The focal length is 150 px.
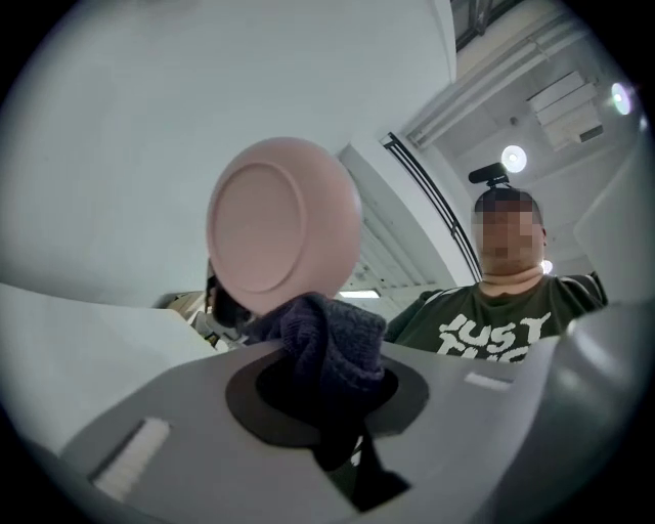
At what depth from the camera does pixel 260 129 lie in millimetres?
425

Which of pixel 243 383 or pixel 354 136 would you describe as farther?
pixel 354 136

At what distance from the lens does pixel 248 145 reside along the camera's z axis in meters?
0.45

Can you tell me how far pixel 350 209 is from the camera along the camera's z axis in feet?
0.51

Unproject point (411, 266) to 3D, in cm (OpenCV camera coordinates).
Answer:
(127.6, 9.6, 201.9)

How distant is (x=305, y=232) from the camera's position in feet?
0.50

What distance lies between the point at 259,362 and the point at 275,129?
27.83 inches

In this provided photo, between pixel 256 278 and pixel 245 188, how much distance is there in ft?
0.37

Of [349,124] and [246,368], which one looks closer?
[246,368]

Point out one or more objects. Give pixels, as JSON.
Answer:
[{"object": "cloth", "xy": [330, 343]}]

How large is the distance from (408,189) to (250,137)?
4.724 ft

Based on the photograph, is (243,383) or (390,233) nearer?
(243,383)

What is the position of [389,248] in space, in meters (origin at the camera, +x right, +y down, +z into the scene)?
(0.949, -0.165, 2.078)

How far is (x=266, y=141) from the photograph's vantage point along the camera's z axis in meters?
0.15

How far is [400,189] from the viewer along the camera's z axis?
4.186 ft

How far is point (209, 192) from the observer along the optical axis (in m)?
0.49

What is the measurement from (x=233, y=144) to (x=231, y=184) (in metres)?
0.40

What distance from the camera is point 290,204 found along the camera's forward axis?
0.508ft
